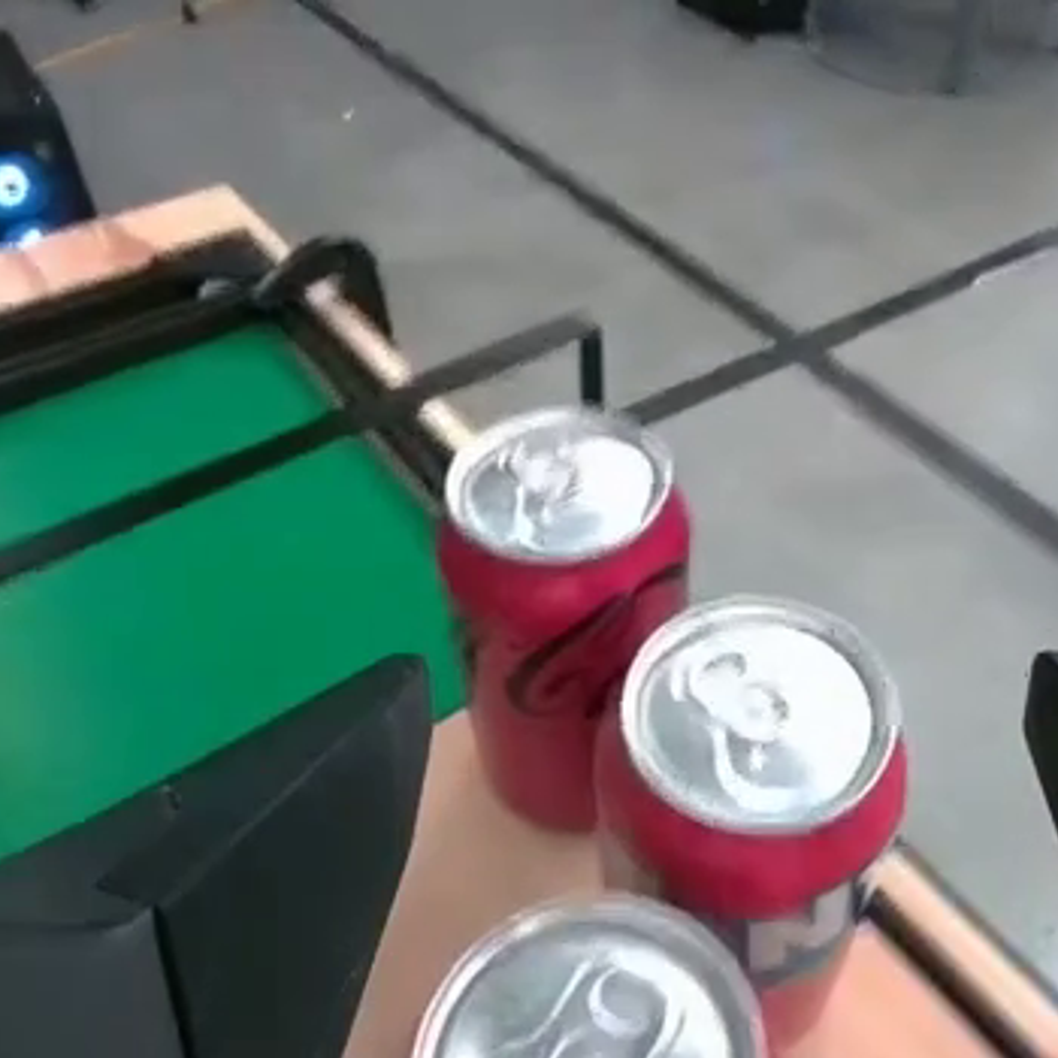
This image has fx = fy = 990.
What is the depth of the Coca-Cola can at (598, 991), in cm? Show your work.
Actual size: about 5.0 cm
Edge pixels: (436, 991), (751, 991)
Size in pixels = 751 - 436 = 315 px
Distance from the camera = focal length * actual size / size in pixels = 990 * 5.0 / 315 = 15.7 cm
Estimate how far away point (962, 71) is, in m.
2.901
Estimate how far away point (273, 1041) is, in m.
0.072
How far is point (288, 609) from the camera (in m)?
0.428
